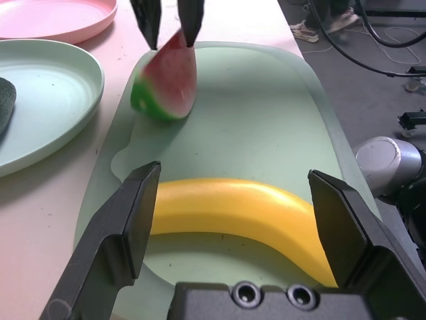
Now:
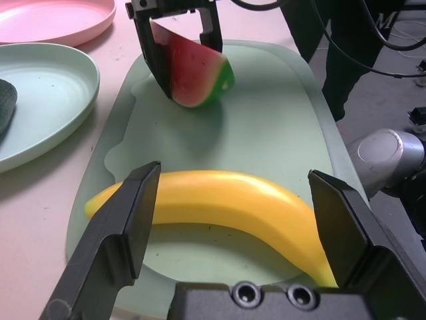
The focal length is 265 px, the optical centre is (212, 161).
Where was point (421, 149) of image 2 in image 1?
[418, 158]
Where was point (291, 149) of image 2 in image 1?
[300, 155]
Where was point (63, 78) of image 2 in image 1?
[64, 77]
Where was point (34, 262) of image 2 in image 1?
[40, 272]
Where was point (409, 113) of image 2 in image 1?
[399, 117]
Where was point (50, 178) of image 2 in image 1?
[54, 182]
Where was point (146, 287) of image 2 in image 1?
[159, 299]
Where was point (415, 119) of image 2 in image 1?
[404, 124]
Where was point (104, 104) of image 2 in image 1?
[108, 105]
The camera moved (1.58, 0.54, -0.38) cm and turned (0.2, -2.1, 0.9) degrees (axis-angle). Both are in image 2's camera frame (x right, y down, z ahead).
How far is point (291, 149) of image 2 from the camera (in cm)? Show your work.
Same point in image 1: (300, 155)
Lens distortion: small
Corrected for the turn = (300, 155) rotated by (-0.2, 2.1, -0.9) degrees = (311, 154)
Shift in x = 311 − 291 = 20 px
Pixels from centre = 311 − 212 = 99 px
Depth = (focal length × move right − pixels from centre × move ahead) / shift = (265 × 1.58 − 99 × (-0.38)) / 20 = (418.7 − (-37.62)) / 20 = 456.32 / 20 = 22.8 cm
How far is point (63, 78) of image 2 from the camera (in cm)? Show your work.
Same point in image 1: (64, 77)
Lens distortion: small
Corrected for the turn = (64, 77) rotated by (-0.2, 2.1, -0.9) degrees = (75, 82)
Shift in x = 75 − 63 = 12 px
Pixels from centre = 75 − 212 = -137 px
Depth = (focal length × move right − pixels from centre × move ahead) / shift = (265 × 1.58 − (-137) × (-0.38)) / 12 = (418.7 − 52.06) / 12 = 366.64 / 12 = 30.6 cm
